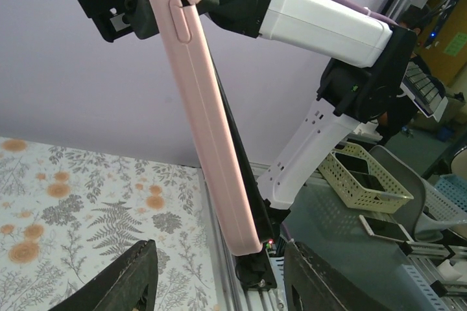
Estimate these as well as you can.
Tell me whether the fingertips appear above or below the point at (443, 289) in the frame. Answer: Above.
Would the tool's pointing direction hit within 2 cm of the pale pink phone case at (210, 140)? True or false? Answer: False.
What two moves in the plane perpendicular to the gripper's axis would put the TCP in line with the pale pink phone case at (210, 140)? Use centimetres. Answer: Left by 0.4 cm and up by 3.8 cm.
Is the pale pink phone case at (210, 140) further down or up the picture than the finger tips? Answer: Up.
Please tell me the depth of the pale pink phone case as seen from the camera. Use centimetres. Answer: Around 8.9 cm.
